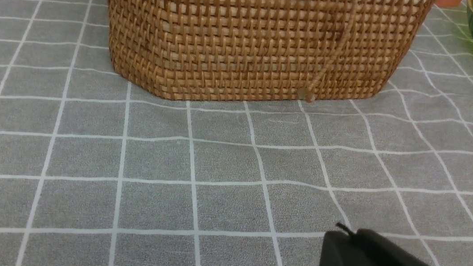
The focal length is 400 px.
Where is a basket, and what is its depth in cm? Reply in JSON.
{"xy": [261, 42], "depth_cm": 30.0}
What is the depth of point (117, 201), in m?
0.25
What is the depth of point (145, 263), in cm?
22.4
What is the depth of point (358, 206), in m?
0.27
